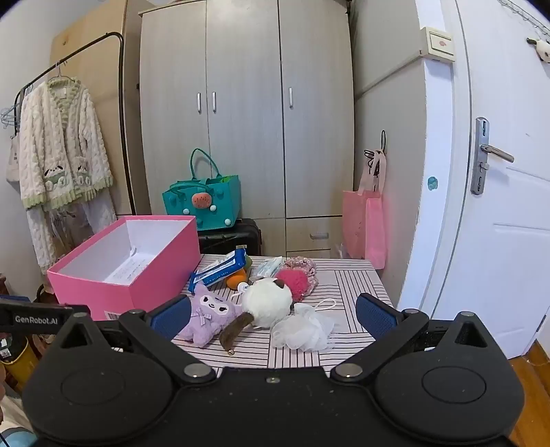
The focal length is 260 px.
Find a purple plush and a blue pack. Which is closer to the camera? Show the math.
Purple plush: at (212, 314), depth: about 37.1 cm
Blue pack: at (232, 263), depth: about 47.5 cm
Depths: 37.1 < 47.5
Closer to the camera: purple plush
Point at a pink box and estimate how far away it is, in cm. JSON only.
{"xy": [136, 264], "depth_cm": 56.6}
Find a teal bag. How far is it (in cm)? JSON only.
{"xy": [212, 200], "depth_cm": 105.3}
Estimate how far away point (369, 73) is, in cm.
89.5
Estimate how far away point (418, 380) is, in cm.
4.8
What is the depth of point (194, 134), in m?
1.12
